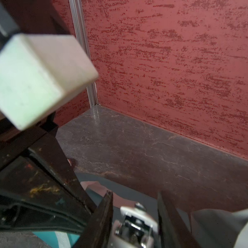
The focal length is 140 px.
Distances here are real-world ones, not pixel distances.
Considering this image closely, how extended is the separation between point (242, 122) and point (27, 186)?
1.714 feet

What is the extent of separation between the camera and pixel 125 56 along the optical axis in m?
0.537

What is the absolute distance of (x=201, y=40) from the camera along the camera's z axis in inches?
14.37

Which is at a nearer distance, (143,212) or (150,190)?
(143,212)

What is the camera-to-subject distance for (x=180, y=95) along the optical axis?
18.80 inches

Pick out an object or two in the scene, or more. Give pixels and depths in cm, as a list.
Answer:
- small white stapler (134, 225): 7.9 cm

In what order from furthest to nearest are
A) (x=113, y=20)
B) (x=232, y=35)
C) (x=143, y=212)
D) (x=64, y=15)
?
(x=64, y=15), (x=113, y=20), (x=232, y=35), (x=143, y=212)

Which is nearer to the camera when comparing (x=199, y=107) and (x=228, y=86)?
(x=228, y=86)

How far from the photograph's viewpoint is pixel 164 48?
435 millimetres

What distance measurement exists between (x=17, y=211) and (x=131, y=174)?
1.092 ft

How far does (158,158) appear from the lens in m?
0.452

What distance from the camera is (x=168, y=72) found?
46.6 cm

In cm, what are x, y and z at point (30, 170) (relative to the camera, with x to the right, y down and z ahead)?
(-5.8, 2.7, 9.1)

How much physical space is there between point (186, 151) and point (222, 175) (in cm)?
12.0

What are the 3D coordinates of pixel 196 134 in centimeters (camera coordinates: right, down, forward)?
(27.8, 3.6, 51.4)

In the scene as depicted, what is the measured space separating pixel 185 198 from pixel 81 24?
687mm

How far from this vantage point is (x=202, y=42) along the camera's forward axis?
1.199 feet

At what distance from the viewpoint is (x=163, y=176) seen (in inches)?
15.83
